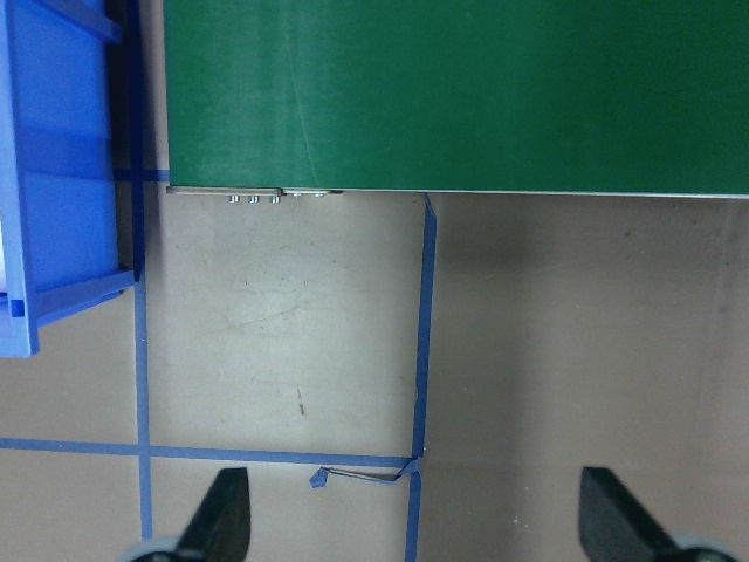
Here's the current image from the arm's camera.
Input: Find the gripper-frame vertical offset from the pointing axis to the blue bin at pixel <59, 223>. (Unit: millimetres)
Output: The gripper should go 74 millimetres up.
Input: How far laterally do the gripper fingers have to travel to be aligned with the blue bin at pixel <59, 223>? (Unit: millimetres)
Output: 227 millimetres left, more or less.
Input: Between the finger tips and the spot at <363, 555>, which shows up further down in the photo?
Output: The spot at <363, 555> is further down in the photo.
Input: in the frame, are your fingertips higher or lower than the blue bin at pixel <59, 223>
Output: The fingertips are lower in the frame.
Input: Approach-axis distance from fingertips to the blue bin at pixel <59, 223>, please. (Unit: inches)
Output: Roughly 8.2 inches ahead of the tips.
